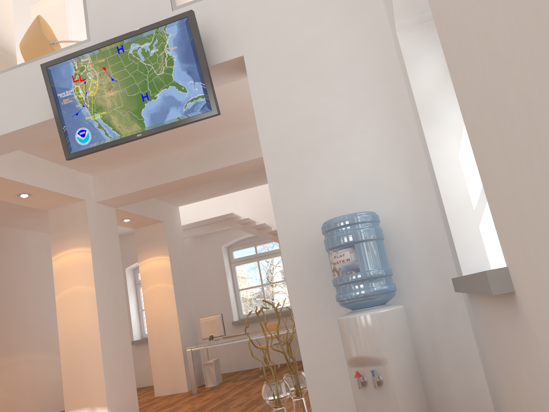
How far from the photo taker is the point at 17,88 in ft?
14.2

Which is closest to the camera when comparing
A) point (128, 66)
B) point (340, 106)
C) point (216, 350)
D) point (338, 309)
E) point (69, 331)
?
point (338, 309)

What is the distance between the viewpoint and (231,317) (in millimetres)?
10072

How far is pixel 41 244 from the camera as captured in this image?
931 centimetres

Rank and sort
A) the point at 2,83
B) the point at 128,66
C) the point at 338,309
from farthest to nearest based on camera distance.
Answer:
the point at 2,83 → the point at 128,66 → the point at 338,309

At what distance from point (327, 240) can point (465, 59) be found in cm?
170

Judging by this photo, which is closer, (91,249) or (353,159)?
(353,159)

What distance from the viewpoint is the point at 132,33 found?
12.3ft

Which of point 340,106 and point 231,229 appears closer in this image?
point 340,106

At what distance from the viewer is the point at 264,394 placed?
326 cm

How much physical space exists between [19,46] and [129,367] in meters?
4.37

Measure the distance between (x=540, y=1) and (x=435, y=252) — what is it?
2.51m

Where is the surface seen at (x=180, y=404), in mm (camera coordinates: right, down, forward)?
(-1343, 2844, 6826)

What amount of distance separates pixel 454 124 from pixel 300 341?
1743 millimetres

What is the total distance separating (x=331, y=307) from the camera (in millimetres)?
3249

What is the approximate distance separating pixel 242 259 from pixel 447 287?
7745 millimetres

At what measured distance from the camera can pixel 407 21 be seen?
3.06 m

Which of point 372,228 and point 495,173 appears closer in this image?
point 495,173

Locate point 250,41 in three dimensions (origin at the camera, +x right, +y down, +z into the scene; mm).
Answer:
(-189, -1298, 3756)

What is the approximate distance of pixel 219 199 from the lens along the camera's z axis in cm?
1059

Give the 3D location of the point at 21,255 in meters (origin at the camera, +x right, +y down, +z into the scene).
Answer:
(-4.66, 0.91, 8.75)

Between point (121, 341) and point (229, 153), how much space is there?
3.02m

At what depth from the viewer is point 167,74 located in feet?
12.2
